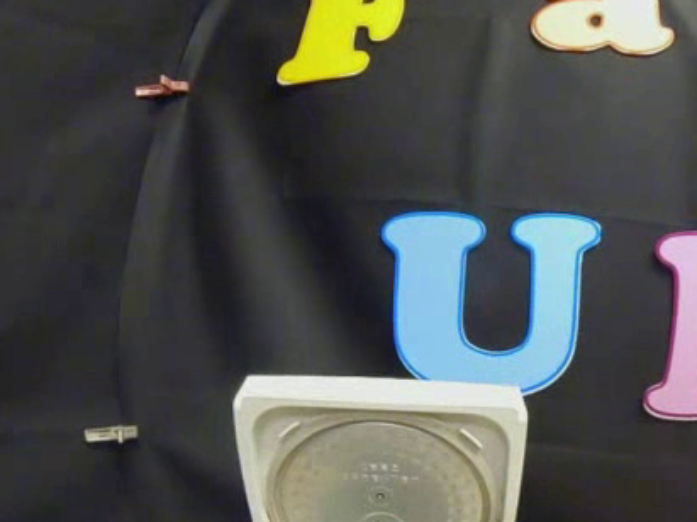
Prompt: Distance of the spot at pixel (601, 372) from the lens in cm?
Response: 66.6 centimeters.

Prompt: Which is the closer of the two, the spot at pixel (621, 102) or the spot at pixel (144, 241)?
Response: The spot at pixel (621, 102).

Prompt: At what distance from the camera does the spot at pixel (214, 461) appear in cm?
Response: 90.7 centimeters.

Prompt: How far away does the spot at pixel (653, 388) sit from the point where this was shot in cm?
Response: 62.6 centimeters.

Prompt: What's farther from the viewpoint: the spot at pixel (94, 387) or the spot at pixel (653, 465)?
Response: The spot at pixel (94, 387).

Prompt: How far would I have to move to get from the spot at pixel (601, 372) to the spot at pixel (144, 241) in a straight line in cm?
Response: 84.8 centimeters.

